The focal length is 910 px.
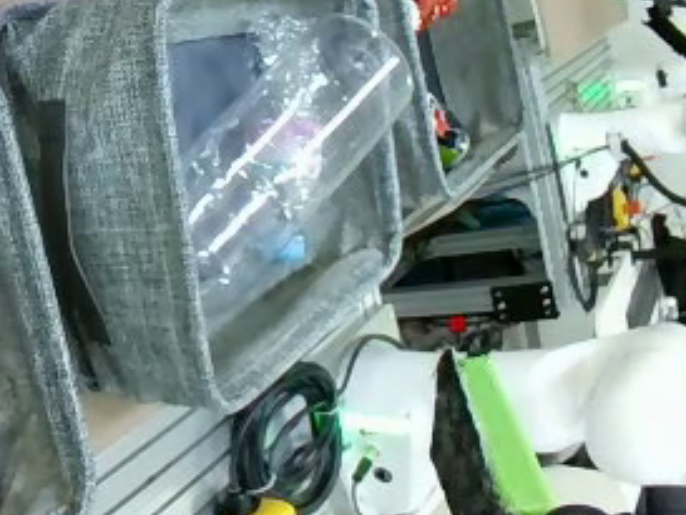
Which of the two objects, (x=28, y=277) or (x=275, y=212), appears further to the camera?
(x=275, y=212)

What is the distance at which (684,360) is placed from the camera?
848 millimetres

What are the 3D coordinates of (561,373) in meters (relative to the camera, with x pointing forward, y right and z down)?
(0.918, 0.226, 0.119)

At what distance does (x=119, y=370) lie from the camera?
458mm

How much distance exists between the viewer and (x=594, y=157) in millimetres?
2006

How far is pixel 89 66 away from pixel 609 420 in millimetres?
629

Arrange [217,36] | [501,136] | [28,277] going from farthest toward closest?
[501,136]
[217,36]
[28,277]

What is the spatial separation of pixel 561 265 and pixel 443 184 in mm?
1356

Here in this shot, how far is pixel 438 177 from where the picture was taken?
2.477ft

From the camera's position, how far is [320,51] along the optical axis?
66.1 centimetres

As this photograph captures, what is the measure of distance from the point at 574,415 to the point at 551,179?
1.16m

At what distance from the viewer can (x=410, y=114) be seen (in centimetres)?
74.0

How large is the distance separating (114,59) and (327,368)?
639 mm

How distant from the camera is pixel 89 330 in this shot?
1.503ft

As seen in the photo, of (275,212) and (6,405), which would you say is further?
(275,212)

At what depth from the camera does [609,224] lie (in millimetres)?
2177

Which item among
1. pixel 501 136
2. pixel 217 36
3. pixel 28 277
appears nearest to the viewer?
pixel 28 277

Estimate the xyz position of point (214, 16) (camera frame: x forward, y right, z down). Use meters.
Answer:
(0.577, -0.081, -0.157)

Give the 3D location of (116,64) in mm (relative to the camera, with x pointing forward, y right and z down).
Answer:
(402, -103, -89)

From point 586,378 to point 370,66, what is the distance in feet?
1.41

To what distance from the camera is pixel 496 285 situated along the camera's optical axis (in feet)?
7.42

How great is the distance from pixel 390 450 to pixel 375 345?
5.27 inches
